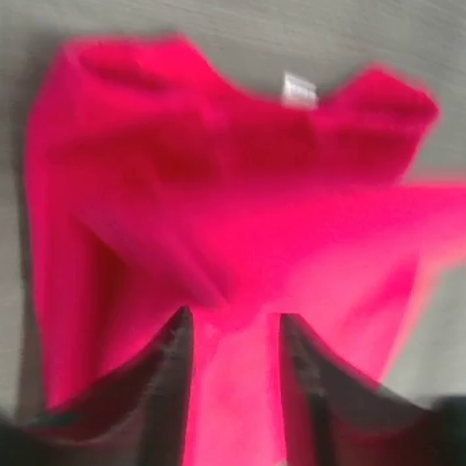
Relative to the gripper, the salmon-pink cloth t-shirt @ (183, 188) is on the left.
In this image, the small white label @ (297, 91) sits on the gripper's right.
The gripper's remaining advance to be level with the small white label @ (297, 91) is 0.149 meters.
